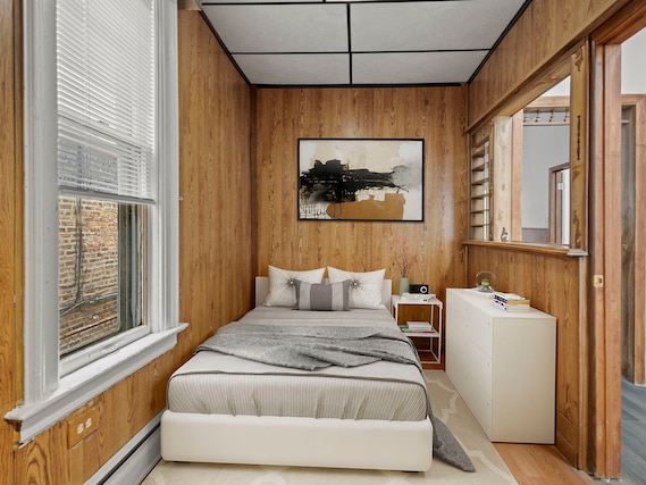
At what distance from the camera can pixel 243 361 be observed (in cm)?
221

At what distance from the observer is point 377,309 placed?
362 cm

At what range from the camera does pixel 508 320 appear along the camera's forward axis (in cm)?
230

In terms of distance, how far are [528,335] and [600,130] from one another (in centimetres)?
119

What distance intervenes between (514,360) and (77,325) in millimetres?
2276

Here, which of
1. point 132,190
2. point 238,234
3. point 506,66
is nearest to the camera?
point 132,190

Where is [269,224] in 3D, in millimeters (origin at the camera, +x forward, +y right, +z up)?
(4131, -557, 191)

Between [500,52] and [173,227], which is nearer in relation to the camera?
[173,227]

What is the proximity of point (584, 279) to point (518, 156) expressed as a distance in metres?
1.50

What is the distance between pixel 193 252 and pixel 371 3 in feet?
6.65

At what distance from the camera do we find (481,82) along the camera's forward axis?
3.48 metres

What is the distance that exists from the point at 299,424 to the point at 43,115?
1713mm

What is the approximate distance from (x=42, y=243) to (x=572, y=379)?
253cm

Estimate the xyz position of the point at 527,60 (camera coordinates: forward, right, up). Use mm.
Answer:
(2555, 1357, 1206)

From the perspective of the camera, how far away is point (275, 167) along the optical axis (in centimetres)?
411

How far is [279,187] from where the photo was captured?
4.12 metres

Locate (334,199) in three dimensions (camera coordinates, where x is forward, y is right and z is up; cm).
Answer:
(407, 12, 45)

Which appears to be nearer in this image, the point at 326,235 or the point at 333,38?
the point at 333,38

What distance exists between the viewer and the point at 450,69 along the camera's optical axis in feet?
11.8

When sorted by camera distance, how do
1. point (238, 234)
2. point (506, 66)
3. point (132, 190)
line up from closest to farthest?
point (132, 190)
point (506, 66)
point (238, 234)

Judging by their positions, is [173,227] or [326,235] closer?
[173,227]

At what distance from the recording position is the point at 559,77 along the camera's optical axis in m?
2.32

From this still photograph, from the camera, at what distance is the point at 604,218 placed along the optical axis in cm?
193
